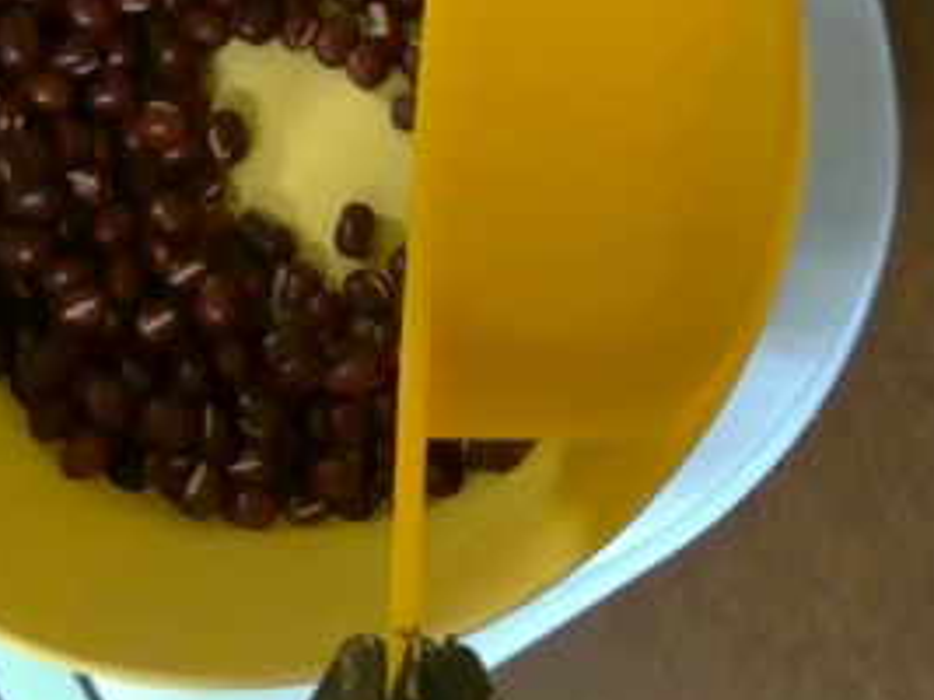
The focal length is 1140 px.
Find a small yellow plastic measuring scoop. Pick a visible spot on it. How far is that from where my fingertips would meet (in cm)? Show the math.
Where the fingertips would meet: at (418, 699), depth ≈ 9.5 cm
Small yellow plastic measuring scoop: at (613, 26), depth ≈ 9.7 cm
Forward = object depth - fingertip depth = 9.7 - 9.5 = 0.2 cm
Right of the fingertips ≈ 1.7 cm
Down from the fingertips ≈ -5.7 cm
Total distance = sqrt(forward^2 + right^2 + down^2) = sqrt(0.2^2 + 1.7^2 + (-5.7)^2) = 6.0 cm
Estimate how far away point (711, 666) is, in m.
0.186
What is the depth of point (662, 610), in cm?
18.8
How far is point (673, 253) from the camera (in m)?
0.099
